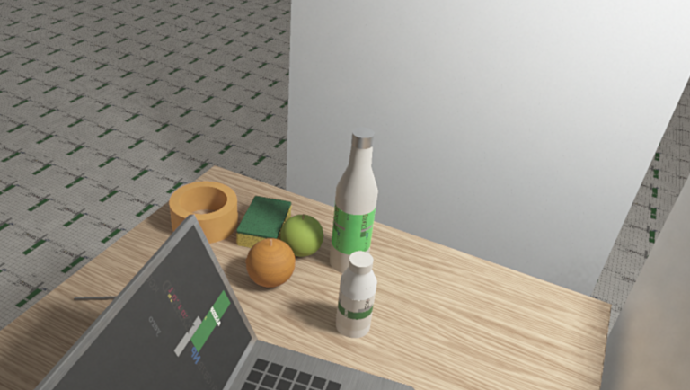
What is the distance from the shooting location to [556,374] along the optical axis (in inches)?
30.58

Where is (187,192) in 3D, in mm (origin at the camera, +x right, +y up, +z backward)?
(-259, 4, -962)

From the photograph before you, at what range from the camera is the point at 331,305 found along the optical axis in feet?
2.764

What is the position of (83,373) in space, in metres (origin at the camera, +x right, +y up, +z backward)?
(-0.231, -0.157, -0.514)

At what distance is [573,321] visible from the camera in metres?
0.858

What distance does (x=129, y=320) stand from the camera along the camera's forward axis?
1.871 feet

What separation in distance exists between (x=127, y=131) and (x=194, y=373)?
2.027 meters

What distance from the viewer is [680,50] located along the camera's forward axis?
957 mm

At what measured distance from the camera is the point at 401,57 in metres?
1.170

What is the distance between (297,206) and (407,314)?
11.64 inches

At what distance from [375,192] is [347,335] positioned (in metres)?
0.201

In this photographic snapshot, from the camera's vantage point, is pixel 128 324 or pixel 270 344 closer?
pixel 128 324

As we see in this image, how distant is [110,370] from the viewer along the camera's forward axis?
54.1 centimetres

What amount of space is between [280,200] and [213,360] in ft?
1.175

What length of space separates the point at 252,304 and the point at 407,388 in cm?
24.8

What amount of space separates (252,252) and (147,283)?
248 mm

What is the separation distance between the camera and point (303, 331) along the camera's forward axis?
2.624 ft

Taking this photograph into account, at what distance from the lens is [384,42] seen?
3.839 ft

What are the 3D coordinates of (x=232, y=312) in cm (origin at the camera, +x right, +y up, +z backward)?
(-13.9, -14.5, -72.3)
